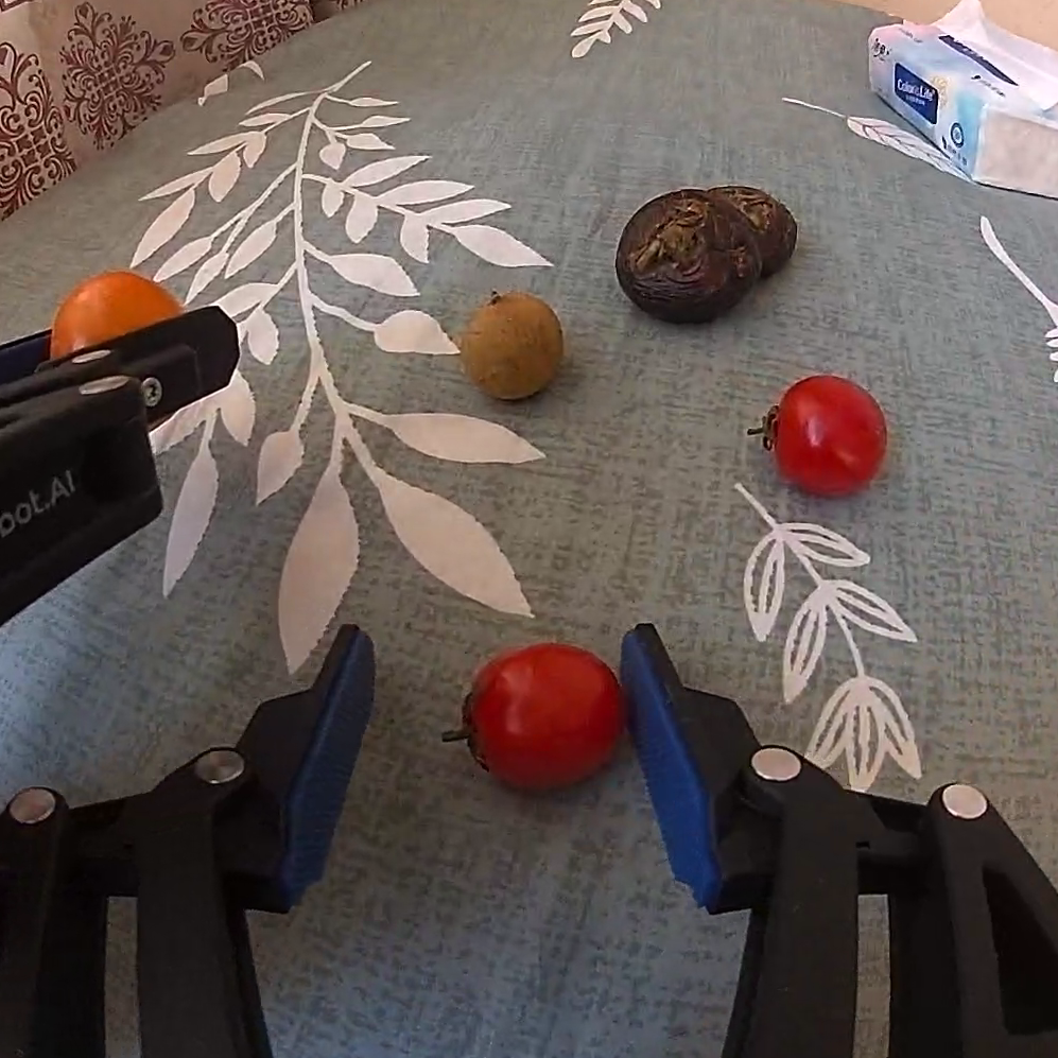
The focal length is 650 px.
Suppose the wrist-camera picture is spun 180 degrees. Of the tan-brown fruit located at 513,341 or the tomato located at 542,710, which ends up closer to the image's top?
the tomato
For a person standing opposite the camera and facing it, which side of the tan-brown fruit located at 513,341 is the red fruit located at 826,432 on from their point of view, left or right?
left
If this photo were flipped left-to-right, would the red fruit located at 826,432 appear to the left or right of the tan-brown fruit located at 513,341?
left
